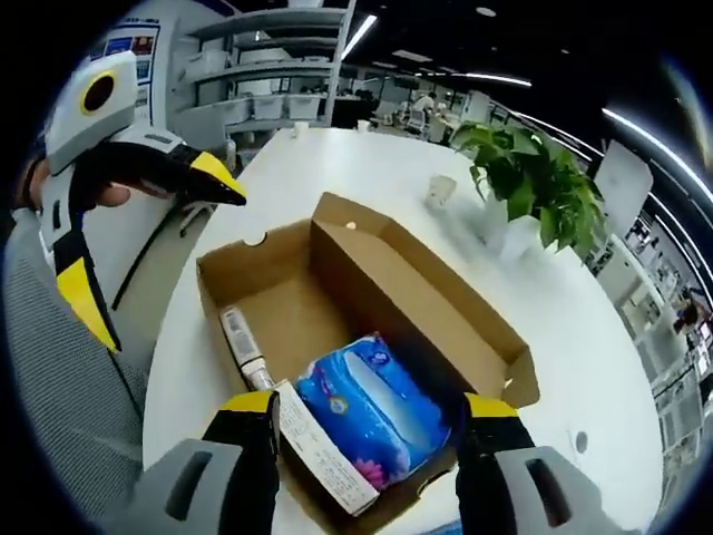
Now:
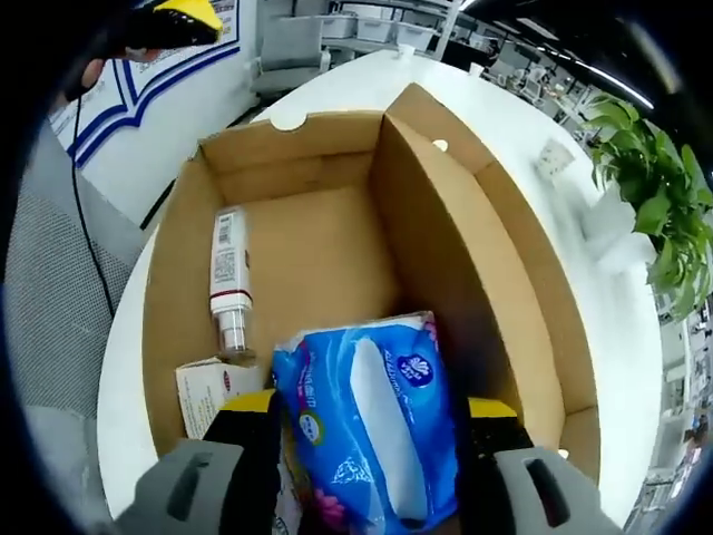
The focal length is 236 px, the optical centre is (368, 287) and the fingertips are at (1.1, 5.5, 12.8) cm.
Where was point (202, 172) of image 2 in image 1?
[203, 284]
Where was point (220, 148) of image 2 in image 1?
[213, 264]
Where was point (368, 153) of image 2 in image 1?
[306, 246]
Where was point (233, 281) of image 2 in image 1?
[254, 351]
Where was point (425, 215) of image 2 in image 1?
[354, 278]
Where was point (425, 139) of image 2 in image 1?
[340, 227]
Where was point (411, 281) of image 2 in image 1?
[365, 317]
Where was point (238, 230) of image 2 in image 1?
[242, 319]
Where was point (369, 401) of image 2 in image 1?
[364, 380]
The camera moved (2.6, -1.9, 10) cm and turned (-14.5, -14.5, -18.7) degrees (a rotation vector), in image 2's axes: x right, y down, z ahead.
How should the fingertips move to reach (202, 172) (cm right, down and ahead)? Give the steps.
Match in image 1: (203, 284)
Lens distortion: too large to triangulate
Depth by eye ≈ 13.3 cm
Right of the camera ≈ -12.9 cm
Down from the camera ≈ -8.9 cm
Offset = (right, down, depth) - fingertips = (-12.9, -8.9, 13.3) - (1.1, 5.5, 12.8) = (-14.0, -14.4, 0.5) cm
Would the fingertips close on that exact spot? no
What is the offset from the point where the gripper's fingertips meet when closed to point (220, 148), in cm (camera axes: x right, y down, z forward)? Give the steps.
Match in image 1: (213, 264)
Lens distortion: too large to triangulate
Depth by eye ≈ 13.3 cm
Right of the camera ≈ -11.6 cm
Down from the camera ≈ -10.8 cm
Offset = (right, down, depth) - fingertips = (-11.6, -10.8, 13.3) - (1.1, 5.5, 12.8) = (-12.7, -16.3, 0.5) cm
Would the fingertips close on that exact spot? no
